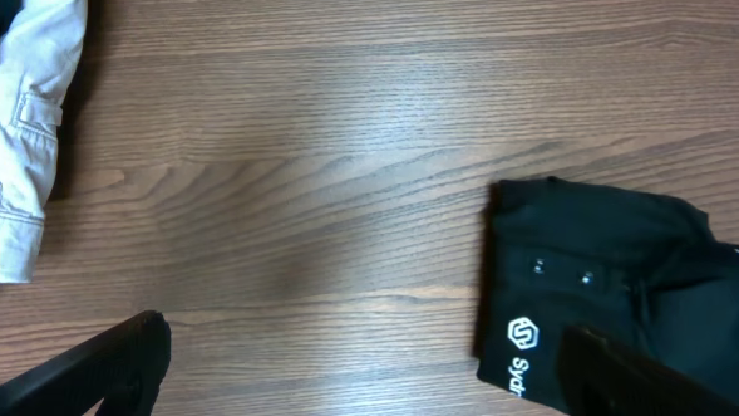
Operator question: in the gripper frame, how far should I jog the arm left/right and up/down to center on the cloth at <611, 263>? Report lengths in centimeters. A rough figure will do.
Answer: Right: 20cm and down: 13cm
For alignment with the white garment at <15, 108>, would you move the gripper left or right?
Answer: Left
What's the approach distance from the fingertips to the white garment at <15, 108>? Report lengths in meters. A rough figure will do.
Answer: 0.16m
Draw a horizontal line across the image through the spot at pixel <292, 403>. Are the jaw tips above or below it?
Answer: Above
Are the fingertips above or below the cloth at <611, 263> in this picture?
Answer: Below
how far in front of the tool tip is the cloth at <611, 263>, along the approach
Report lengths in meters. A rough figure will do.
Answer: 0.20m
